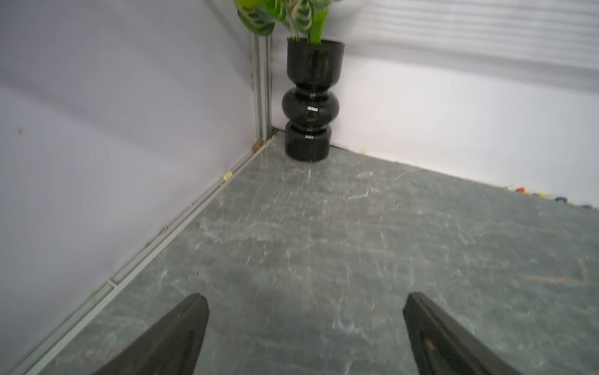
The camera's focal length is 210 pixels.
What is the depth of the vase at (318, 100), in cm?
36.7
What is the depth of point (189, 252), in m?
0.24
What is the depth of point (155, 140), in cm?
26.7
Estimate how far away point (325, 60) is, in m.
0.31
